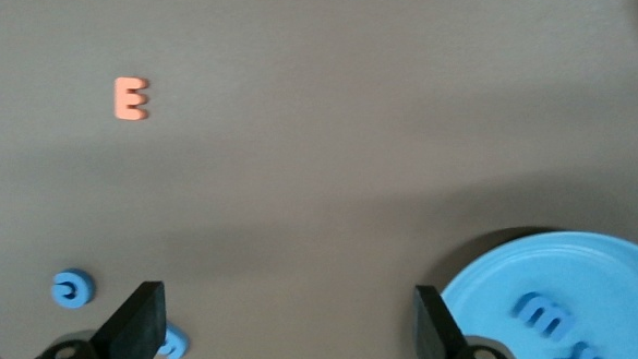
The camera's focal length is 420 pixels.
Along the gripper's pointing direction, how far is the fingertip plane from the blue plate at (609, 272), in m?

approx. 0.130 meters

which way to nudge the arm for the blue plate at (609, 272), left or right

right

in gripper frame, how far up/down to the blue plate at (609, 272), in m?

down: 0.039 meters

